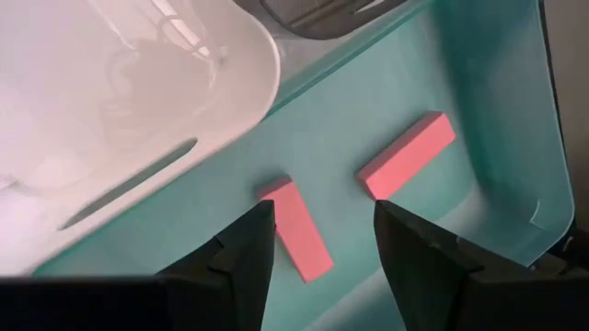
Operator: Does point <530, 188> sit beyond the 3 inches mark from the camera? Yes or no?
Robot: Yes.
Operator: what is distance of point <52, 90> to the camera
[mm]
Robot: About 144 millimetres from the camera.
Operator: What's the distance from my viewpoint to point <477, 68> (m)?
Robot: I'd say 0.190 metres.
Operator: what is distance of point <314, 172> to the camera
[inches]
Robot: About 8.0 inches from the camera.
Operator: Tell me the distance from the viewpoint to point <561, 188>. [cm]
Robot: Its depth is about 18.8 centimetres.
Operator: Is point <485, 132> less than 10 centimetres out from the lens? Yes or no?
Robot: No.
